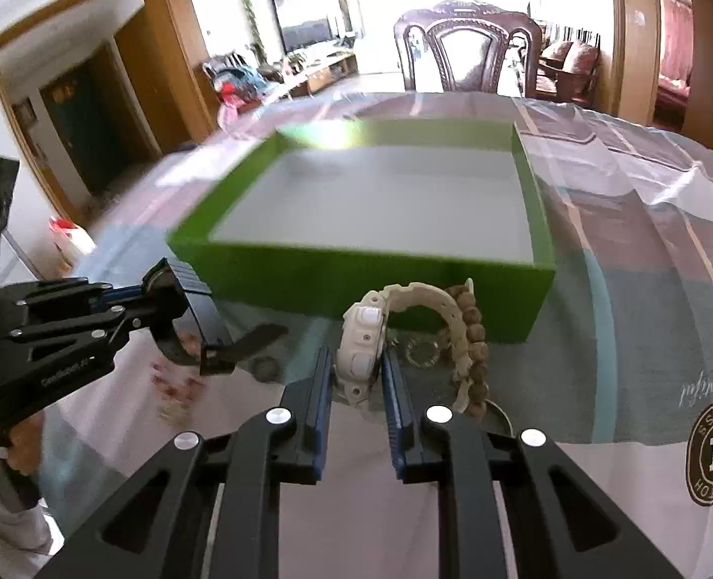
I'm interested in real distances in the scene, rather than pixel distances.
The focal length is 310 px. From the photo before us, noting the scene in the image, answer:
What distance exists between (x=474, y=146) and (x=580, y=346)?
21.9 centimetres

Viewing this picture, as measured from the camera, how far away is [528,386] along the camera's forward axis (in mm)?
165

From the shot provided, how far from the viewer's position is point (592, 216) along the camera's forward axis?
0.798 ft

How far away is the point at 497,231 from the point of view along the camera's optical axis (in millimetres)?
249

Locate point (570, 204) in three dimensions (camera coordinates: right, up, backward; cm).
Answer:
(22.5, 8.7, -26.0)

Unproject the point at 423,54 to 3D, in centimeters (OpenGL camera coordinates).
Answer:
(20.1, 70.5, -72.3)

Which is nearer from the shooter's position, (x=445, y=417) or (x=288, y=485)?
(x=445, y=417)

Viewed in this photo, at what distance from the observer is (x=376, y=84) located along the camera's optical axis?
10.997ft

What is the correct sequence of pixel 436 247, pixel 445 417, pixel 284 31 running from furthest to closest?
pixel 284 31 → pixel 436 247 → pixel 445 417

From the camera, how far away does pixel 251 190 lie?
314mm

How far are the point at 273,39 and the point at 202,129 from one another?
1574 mm

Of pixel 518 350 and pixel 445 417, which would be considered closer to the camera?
pixel 445 417

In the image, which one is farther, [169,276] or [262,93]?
[262,93]

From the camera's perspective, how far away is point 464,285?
0.143 m

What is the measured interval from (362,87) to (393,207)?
3922 mm

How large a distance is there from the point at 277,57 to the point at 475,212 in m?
4.165

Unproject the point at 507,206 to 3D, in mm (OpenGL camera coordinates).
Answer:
(146, 80, -268)

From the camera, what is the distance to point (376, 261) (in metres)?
0.161

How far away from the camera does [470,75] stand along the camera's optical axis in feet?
2.329

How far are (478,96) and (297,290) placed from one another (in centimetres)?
55.8

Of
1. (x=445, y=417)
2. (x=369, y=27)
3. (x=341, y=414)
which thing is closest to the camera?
(x=445, y=417)

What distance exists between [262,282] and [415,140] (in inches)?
8.42

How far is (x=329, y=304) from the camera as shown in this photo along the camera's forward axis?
8.30 inches
